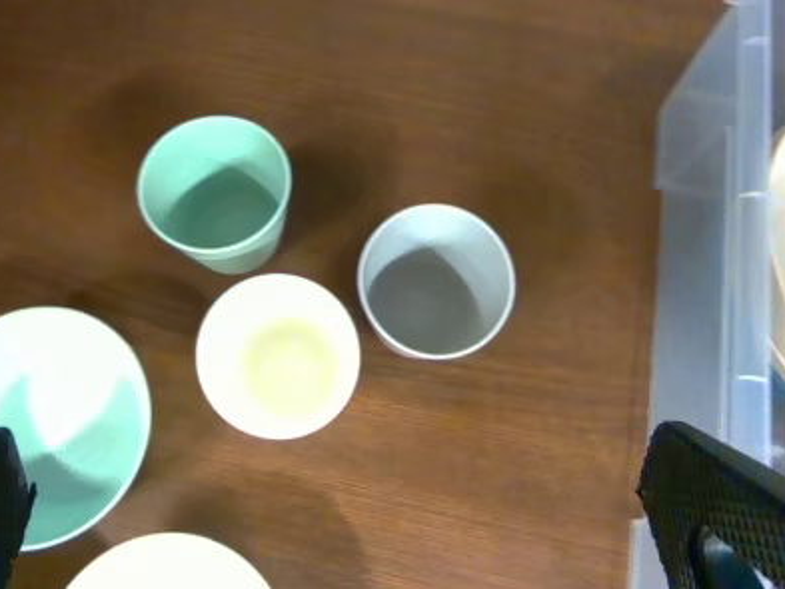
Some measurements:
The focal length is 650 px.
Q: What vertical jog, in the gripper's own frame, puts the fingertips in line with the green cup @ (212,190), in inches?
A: The gripper's vertical error to the green cup @ (212,190), expressed in its own frame, is 3.3 in down.
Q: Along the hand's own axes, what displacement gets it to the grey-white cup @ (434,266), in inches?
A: Move 2.3 in right, 4.8 in down and 10.9 in forward.
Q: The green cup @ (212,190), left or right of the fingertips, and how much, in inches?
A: 3.1 in left, more or less.
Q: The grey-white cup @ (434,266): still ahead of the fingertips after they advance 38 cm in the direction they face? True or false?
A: False
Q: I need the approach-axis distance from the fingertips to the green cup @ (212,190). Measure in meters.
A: Roughly 0.306 m.
